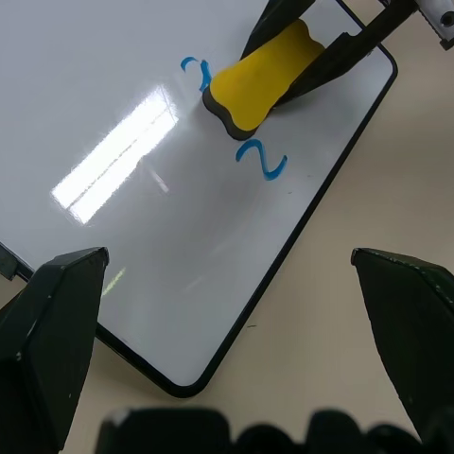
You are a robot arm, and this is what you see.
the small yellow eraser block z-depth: 18.9 cm
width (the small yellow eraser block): 2.8 cm
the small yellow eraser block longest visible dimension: 6.9 cm
